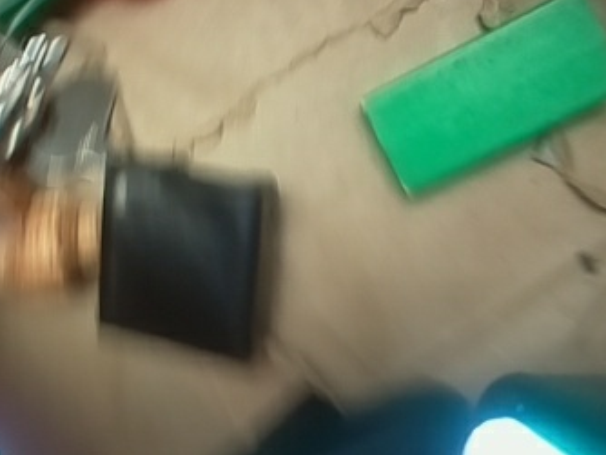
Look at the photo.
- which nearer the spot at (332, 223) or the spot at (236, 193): the spot at (236, 193)
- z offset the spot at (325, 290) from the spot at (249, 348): 1 in
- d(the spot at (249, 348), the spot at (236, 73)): 3 in
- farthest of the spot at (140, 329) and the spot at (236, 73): the spot at (236, 73)
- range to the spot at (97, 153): 6 in
